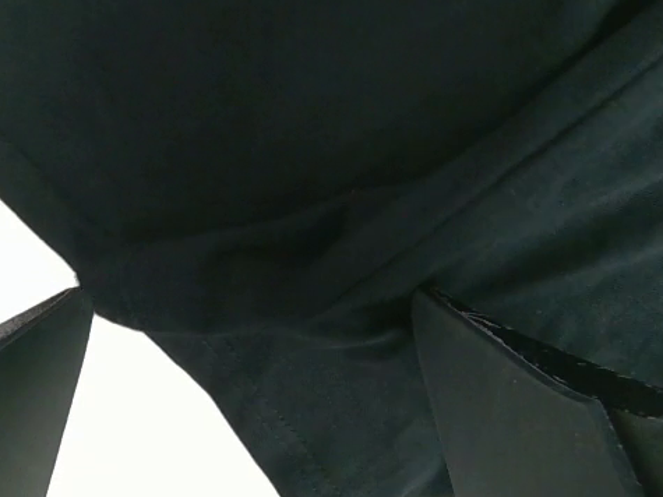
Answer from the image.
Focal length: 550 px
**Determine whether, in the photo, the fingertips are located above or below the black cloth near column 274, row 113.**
Below

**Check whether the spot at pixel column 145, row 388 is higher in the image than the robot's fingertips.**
No

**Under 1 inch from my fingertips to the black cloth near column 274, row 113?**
No

